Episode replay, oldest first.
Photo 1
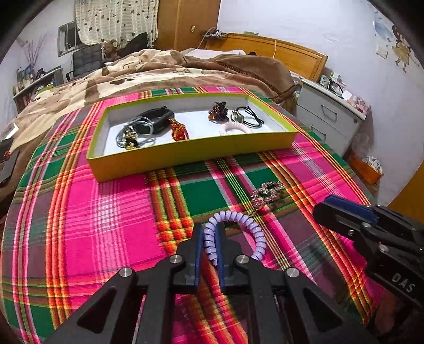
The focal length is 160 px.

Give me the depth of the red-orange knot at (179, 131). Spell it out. twenty centimetres
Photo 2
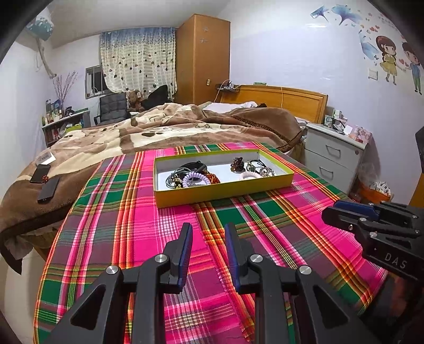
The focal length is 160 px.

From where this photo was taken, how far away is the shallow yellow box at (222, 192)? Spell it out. twenty-eight centimetres
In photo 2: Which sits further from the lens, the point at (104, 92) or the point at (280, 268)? the point at (104, 92)
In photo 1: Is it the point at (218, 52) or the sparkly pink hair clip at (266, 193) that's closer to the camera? the sparkly pink hair clip at (266, 193)
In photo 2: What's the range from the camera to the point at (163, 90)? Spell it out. two hundred twenty-eight centimetres
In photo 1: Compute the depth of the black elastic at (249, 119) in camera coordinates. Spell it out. twenty-eight centimetres
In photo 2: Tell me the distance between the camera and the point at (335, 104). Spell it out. ninety-two centimetres
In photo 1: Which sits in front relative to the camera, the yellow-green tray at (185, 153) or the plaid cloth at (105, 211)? the plaid cloth
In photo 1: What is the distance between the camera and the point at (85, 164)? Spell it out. seventeen centimetres
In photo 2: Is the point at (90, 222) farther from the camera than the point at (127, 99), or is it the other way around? the point at (127, 99)
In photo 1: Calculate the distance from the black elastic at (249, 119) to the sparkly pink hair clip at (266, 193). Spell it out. eighteen centimetres
